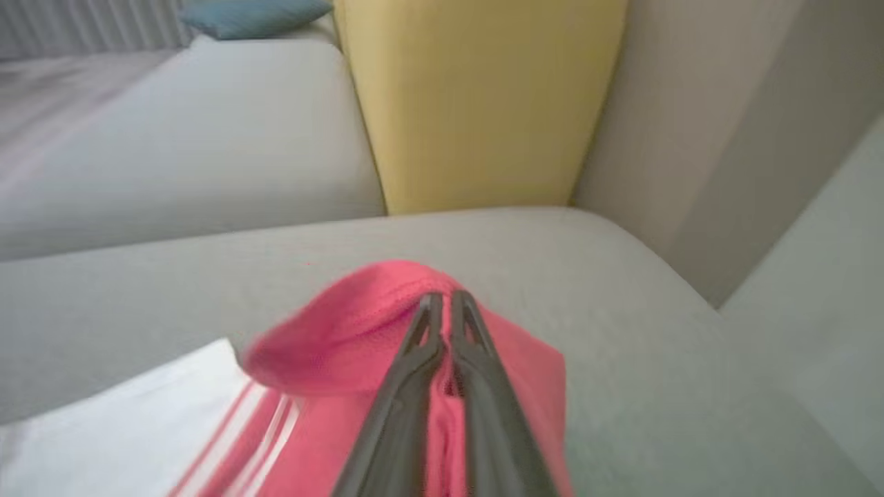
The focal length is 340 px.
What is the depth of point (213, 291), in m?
0.281
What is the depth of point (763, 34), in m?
0.294
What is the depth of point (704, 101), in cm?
36.0
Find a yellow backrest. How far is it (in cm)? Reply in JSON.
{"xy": [483, 71], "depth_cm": 39.5}
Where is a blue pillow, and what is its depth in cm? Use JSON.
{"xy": [231, 19], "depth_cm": 116.7}
